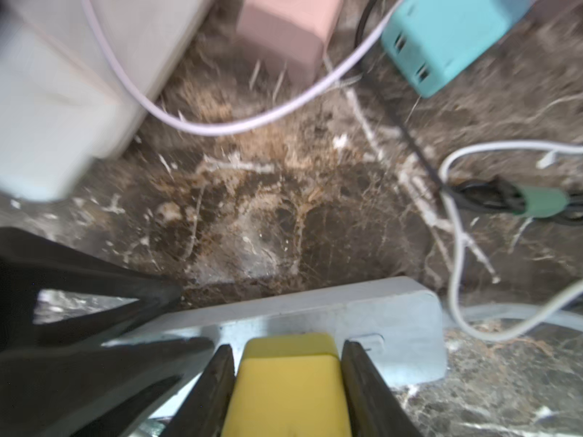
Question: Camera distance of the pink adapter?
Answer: 111 mm

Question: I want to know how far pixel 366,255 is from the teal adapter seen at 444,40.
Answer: 103 mm

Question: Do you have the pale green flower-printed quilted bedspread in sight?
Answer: No

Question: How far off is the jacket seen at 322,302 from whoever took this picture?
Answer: Not in view

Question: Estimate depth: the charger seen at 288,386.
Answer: 84 mm

